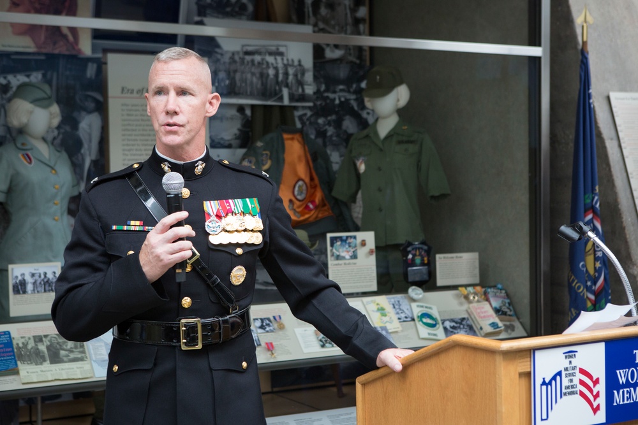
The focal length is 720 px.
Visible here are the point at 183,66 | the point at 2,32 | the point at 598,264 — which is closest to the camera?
the point at 183,66

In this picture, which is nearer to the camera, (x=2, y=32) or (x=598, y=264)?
(x=2, y=32)

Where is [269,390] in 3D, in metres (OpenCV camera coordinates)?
(-0.24, 0.88, 3.54)

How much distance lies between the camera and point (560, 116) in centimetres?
394

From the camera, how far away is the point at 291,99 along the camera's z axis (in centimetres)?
362

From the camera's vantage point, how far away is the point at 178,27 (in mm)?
3193

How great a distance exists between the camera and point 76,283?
1.50 meters

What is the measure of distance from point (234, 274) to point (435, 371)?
49 cm

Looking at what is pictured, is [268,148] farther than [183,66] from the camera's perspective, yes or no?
Yes

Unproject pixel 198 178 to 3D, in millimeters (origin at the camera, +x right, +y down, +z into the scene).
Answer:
(-283, -79, 1679)

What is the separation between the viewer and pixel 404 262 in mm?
3777

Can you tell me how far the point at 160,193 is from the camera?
1.63m

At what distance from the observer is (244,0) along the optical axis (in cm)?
379

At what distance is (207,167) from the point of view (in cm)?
171

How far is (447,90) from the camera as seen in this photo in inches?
149

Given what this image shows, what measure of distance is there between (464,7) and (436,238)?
125 cm

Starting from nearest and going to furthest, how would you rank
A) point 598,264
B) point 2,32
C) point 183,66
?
1. point 183,66
2. point 2,32
3. point 598,264

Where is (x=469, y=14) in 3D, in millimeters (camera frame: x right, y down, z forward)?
(804, -1062, 3832)

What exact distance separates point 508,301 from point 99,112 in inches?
91.5

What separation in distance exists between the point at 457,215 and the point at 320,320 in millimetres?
2257

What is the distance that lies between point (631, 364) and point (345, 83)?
2479 millimetres

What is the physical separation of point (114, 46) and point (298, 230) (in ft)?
4.04
